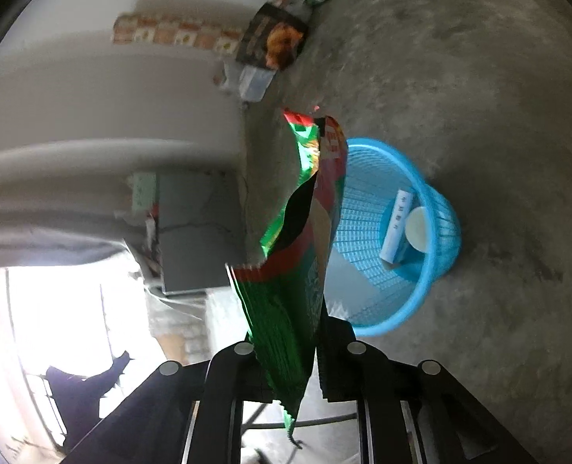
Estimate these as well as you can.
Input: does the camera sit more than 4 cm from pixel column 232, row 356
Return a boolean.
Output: True
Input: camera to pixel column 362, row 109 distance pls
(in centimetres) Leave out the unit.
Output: 53.9
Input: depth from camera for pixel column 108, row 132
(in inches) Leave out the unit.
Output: 32.3
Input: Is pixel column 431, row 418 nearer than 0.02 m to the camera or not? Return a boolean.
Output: False
